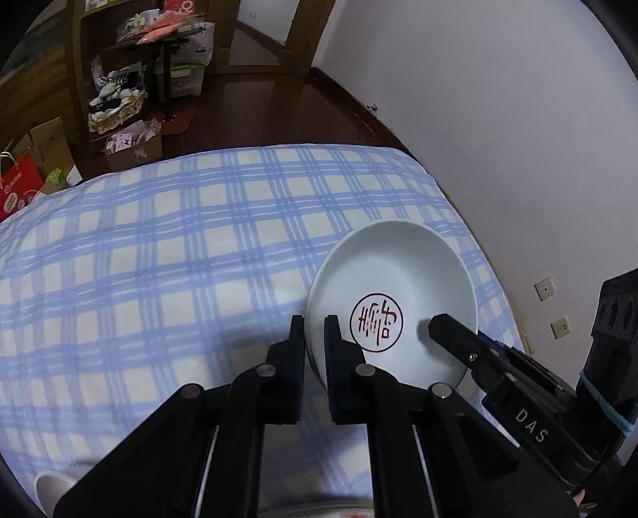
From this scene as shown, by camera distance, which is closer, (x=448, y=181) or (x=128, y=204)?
(x=128, y=204)

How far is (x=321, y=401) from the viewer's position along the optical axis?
0.18 metres

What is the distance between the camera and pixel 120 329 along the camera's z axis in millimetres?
153

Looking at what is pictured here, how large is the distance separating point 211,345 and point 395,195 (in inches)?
11.42

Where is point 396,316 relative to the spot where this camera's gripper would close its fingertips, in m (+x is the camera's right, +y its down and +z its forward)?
(0.056, 0.005, 0.030)

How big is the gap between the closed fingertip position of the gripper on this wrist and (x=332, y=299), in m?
0.02

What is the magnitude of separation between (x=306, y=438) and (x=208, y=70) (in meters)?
1.92

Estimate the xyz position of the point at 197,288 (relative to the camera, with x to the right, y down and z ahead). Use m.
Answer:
(-0.101, 0.024, 0.193)

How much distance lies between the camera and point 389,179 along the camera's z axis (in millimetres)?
338

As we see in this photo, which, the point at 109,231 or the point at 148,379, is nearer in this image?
the point at 148,379

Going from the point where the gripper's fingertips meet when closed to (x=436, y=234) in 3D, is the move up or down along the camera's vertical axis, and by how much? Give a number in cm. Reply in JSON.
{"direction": "up", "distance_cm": 5.1}

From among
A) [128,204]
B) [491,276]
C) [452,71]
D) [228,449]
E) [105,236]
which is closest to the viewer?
[228,449]

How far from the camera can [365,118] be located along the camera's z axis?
1.33 meters

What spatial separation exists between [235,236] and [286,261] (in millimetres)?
55

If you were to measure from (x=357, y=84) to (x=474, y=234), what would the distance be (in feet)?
3.83

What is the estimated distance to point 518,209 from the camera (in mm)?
750

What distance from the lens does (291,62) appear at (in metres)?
1.43

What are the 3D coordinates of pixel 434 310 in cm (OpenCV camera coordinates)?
(8.3, 3.6, 15.5)

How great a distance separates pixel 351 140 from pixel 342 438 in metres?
1.37

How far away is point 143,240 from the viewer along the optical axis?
0.19 metres

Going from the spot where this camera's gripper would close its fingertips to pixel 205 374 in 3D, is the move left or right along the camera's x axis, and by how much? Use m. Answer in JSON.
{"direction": "left", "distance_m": 0.085}

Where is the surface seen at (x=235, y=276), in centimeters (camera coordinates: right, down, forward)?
(-7.0, 1.5, 20.8)

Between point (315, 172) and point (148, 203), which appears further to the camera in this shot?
point (315, 172)

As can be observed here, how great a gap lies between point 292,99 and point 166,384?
1618 mm

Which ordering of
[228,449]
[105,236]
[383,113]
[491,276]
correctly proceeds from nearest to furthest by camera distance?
[228,449], [105,236], [491,276], [383,113]

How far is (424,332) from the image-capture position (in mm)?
157

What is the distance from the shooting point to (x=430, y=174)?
1.10 m
